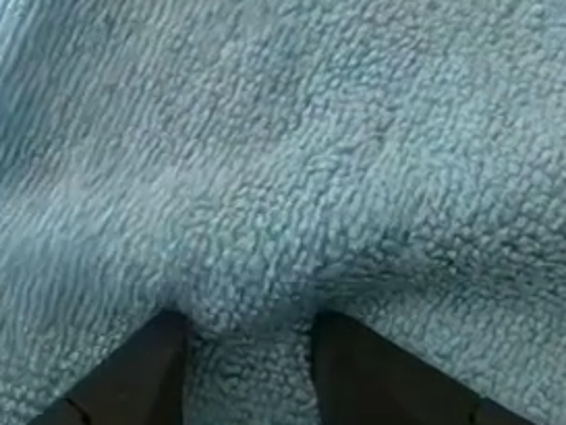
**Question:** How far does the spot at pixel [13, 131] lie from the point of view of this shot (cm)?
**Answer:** 10

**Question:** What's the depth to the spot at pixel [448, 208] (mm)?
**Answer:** 98

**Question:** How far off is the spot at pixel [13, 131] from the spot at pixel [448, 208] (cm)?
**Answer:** 7

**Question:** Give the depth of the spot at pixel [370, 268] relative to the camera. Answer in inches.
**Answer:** 4

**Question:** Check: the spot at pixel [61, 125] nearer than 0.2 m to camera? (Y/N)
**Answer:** Y

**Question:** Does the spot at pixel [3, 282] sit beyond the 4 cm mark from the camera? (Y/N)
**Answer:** Y

